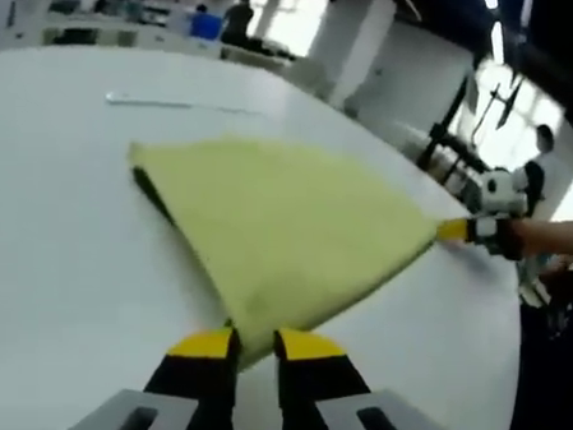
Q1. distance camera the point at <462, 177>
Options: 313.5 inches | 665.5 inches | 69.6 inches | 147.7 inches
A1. 69.6 inches

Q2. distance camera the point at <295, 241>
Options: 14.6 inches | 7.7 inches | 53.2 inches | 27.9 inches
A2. 7.7 inches

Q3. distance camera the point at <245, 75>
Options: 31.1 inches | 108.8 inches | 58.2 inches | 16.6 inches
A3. 31.1 inches

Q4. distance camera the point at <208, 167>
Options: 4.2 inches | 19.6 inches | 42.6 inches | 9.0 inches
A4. 9.0 inches

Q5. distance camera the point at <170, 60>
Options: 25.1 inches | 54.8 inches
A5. 25.1 inches

